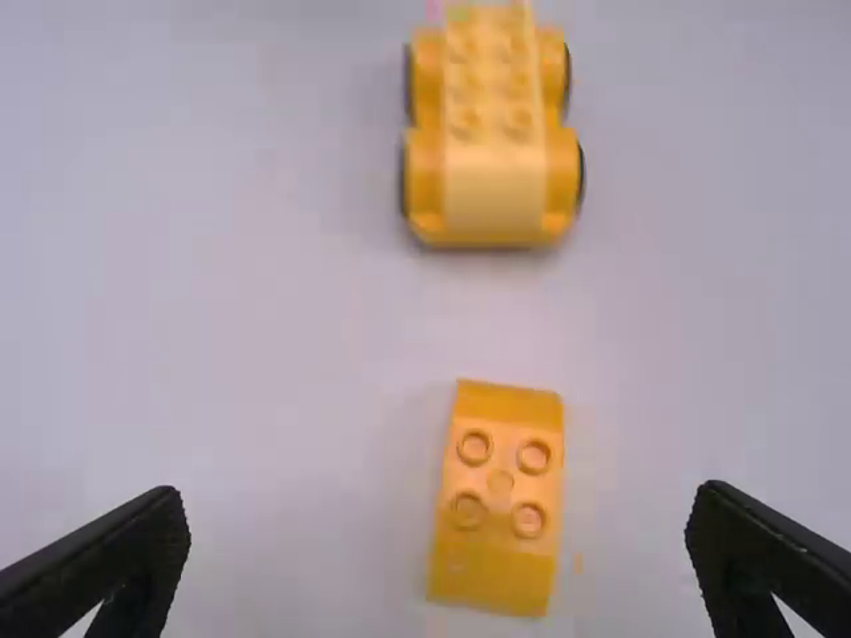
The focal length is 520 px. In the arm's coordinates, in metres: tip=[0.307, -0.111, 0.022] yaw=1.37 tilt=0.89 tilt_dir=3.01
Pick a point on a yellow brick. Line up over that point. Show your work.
Yellow brick: at (496, 500)
Going straight down, the gripper lands at: (453, 525)
Offset right in the picture ≈ 0.011 m
Offset up in the picture ≈ 0.006 m
Picture right, in the arm's axes = (cos(yaw), sin(yaw)) = (cos(1.37), sin(1.37)) = (0.199, 0.980)
Picture up, in the arm's axes = (-sin(yaw), cos(yaw)) = (-0.980, 0.199)
Move = offset right * picture right + offset up * picture up = 0.011 * (0.199, 0.980) + 0.006 * (-0.980, 0.199) = (-0.004, 0.012) m
Target = tip + move = (0.307, -0.111) + (-0.004, 0.012) = (0.303, -0.099) m
Length of the move = sqrt((-0.004)^2 + 0.012^2) = 0.013 m
Lined up already (within 0.02 m)? 0.013 < 0.02, so yes
